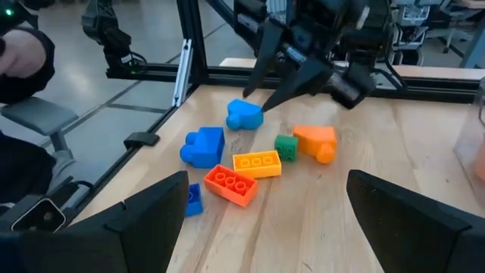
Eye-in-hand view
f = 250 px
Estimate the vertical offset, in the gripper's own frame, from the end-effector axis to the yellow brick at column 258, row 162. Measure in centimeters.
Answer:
down: 10 centimeters
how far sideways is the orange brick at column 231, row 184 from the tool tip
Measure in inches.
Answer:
1 inch left
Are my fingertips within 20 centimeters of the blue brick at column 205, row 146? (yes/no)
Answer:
no
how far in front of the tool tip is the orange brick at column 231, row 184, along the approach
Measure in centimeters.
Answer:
17 centimeters
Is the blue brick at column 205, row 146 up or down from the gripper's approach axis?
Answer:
down
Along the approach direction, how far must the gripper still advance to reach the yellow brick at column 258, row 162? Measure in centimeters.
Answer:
21 centimeters
